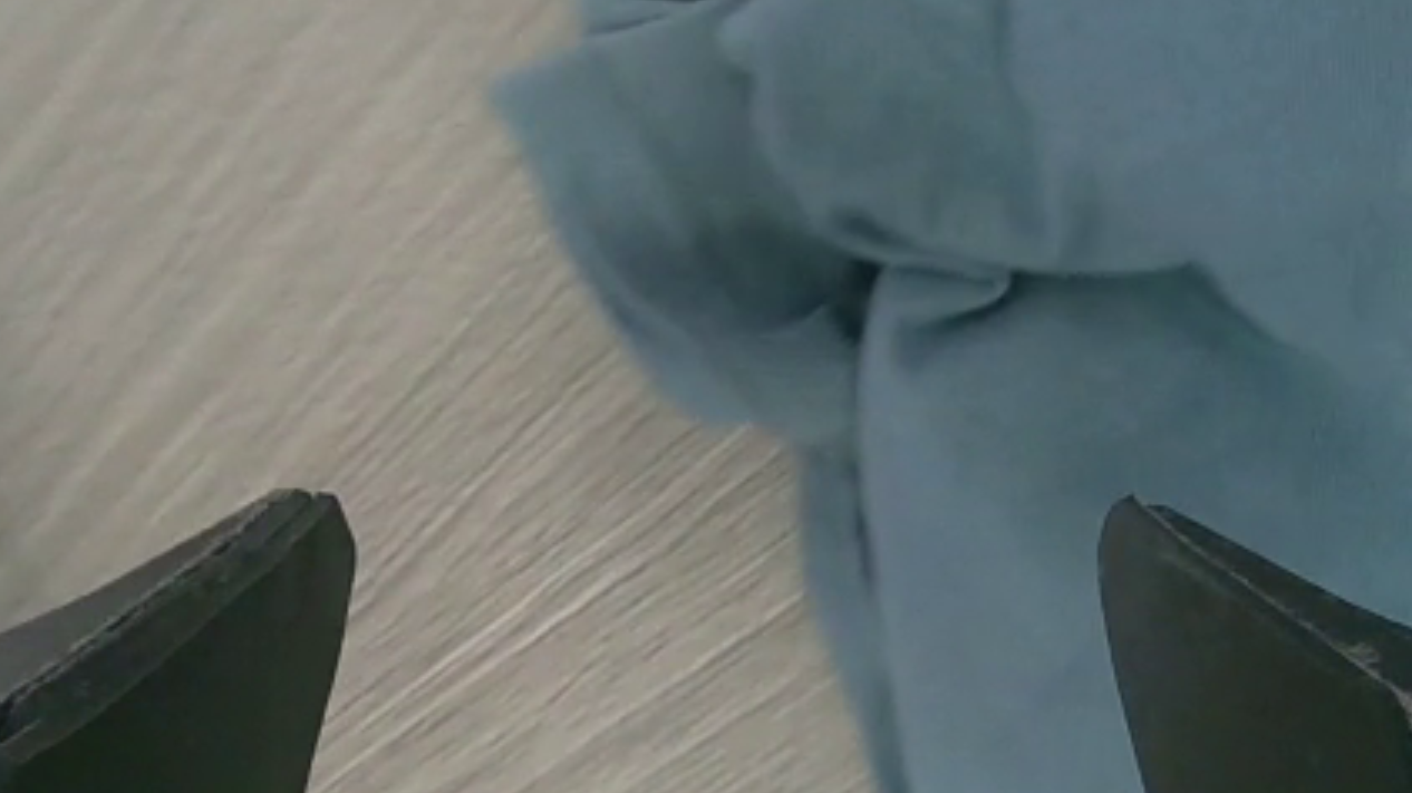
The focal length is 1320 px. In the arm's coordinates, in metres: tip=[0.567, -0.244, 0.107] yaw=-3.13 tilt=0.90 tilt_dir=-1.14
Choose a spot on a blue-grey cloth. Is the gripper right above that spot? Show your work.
Blue-grey cloth: pixel (1243, 95)
Where the gripper would land: (895, 455)
Error right in the picture ≈ 0.049 m
Error up in the picture ≈ 0.050 m
Picture right, in the arm's axes = (cos(yaw), sin(yaw)) = (cos(-3.13), sin(-3.13)) = (-1.000, -0.012)
Picture up, in the arm's axes = (-sin(yaw), cos(yaw)) = (0.012, -1.000)
Move = error right × picture right + error up × picture up = 0.049 × (-1.000, -0.012) + 0.050 × (0.012, -1.000) = (-0.048, -0.051) m
New position = tip + move = (0.567, -0.244) + (-0.048, -0.051) = (0.519, -0.295) m
Distance to move = √((-0.048)² + (-0.051)²) = 0.070 m
Lined up (within 0.02 m)? 0.070 ≥ 0.02, so no
